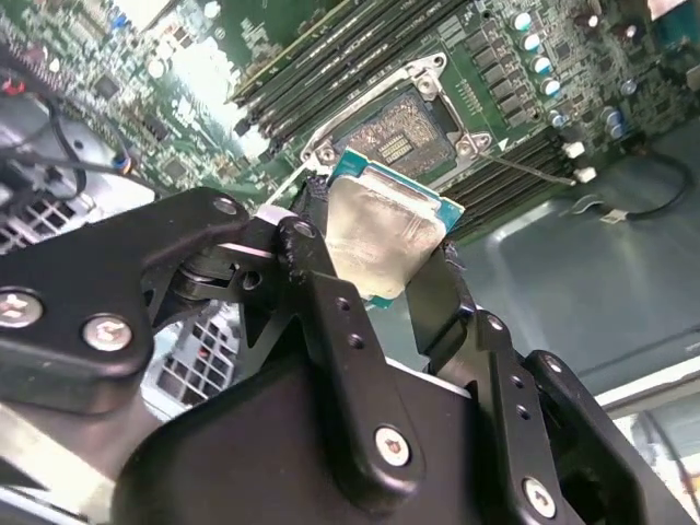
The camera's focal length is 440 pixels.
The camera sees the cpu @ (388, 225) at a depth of 0.14 m.
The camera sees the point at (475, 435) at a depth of 0.08 m.
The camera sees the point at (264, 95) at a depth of 0.25 m.
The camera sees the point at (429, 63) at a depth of 0.24 m.
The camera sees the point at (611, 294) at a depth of 0.22 m.
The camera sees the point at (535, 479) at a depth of 0.07 m.
